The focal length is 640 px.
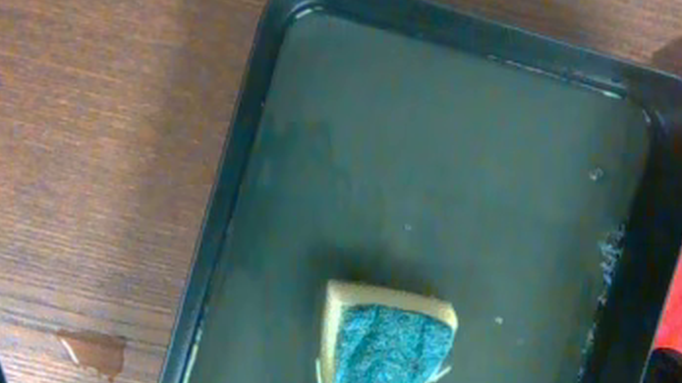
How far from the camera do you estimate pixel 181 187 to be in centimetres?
29.0

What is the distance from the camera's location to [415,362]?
0.885ft

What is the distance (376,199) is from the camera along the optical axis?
0.955ft

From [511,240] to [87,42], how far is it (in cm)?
21.3

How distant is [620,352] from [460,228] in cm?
8.5

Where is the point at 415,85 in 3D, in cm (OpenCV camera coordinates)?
(3.4, -4.8, 28.7)

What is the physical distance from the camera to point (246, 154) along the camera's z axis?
0.281 m

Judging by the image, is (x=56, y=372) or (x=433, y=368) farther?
(x=56, y=372)

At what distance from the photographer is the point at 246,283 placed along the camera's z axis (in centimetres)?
29.1

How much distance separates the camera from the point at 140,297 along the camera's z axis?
293 millimetres

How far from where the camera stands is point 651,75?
0.840ft

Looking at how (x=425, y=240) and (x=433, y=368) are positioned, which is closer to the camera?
(x=433, y=368)

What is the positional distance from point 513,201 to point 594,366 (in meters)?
0.083

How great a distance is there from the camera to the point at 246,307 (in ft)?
0.957

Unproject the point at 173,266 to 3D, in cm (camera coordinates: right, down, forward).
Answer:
(-7.6, 3.4, 29.2)

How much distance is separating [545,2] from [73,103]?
0.724 feet

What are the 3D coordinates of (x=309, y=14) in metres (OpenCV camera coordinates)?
(-0.014, -0.079, 0.281)

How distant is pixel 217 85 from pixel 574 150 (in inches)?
6.54

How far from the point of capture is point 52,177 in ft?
0.941

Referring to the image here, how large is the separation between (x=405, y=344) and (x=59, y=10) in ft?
0.694
